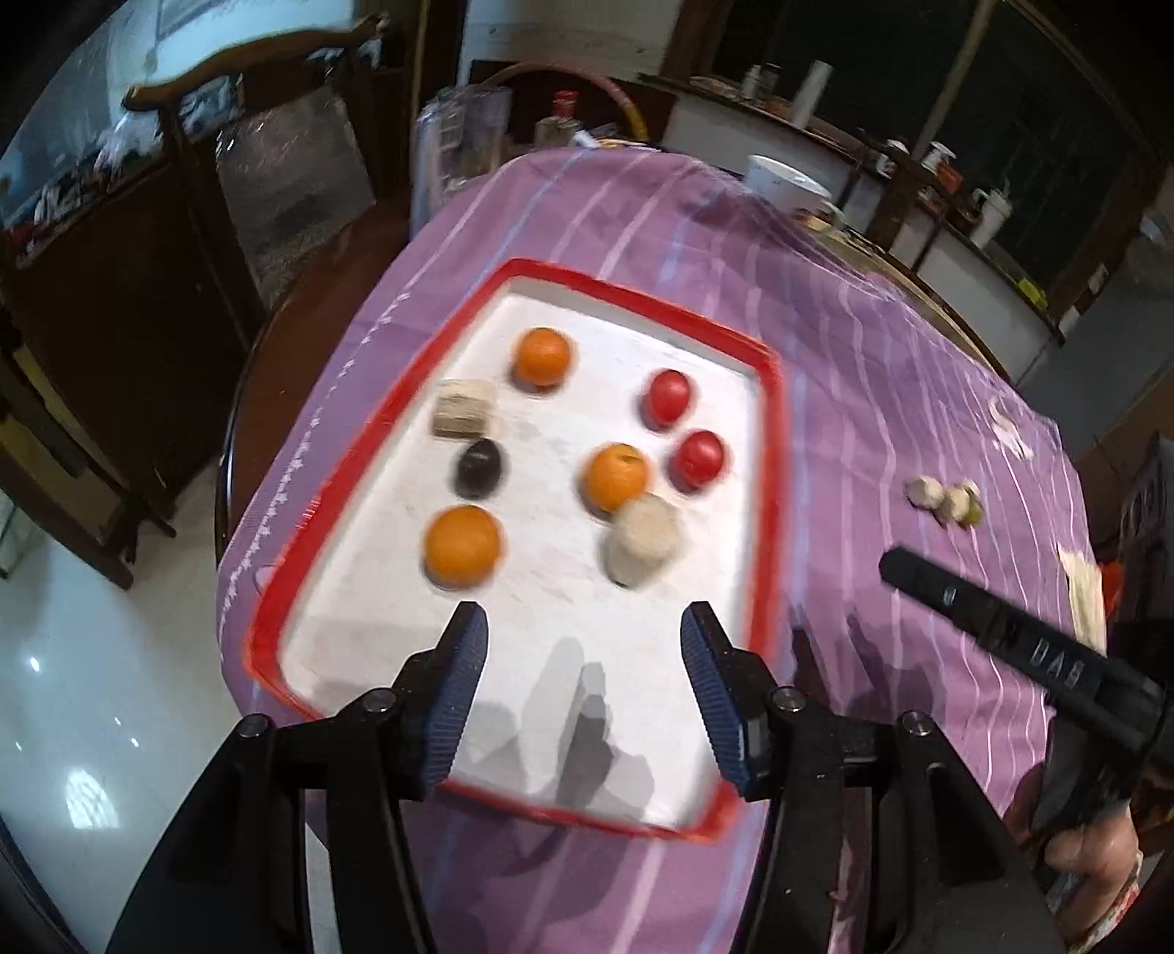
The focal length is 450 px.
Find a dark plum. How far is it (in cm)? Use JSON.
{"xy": [479, 468], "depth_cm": 20.6}
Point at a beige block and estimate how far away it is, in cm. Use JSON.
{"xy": [464, 409], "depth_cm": 21.8}
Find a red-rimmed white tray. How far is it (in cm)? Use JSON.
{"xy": [773, 470], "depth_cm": 23.9}
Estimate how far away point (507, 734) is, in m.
0.17
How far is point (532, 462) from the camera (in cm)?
23.5
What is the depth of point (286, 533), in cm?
20.4
